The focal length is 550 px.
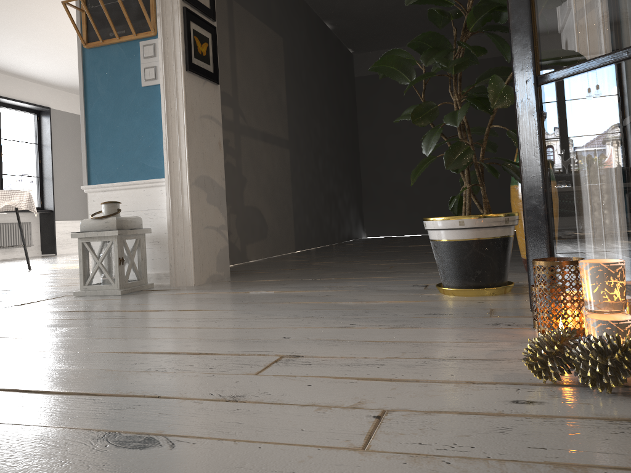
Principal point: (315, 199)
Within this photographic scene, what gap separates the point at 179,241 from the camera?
2.96 metres

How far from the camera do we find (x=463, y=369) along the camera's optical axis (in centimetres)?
106

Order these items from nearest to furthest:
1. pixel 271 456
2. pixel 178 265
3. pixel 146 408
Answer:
1. pixel 271 456
2. pixel 146 408
3. pixel 178 265

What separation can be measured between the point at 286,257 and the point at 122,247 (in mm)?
2325

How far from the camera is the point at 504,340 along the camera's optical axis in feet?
4.20

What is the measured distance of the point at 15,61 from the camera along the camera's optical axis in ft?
27.0

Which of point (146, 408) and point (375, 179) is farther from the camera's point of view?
point (375, 179)

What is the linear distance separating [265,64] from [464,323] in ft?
13.8

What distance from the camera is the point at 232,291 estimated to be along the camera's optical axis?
100 inches

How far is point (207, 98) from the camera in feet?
10.6

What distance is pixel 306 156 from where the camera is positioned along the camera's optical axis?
6265 mm

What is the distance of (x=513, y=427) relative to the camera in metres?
0.77

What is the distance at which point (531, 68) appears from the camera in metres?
1.53

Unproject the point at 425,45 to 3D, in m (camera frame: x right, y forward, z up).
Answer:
(0.43, 2.15, 0.61)

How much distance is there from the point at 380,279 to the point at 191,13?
1.81m

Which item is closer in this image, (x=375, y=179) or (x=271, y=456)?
(x=271, y=456)

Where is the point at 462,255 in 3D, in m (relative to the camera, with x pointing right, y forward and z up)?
(0.54, 1.99, -0.21)

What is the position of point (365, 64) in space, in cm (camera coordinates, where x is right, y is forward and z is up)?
(82, 885, 218)

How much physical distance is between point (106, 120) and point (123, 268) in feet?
3.05

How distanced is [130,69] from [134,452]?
107 inches

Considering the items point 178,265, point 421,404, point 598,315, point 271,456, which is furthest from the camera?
point 178,265

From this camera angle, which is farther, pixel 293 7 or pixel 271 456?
pixel 293 7

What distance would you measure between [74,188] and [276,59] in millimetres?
6297
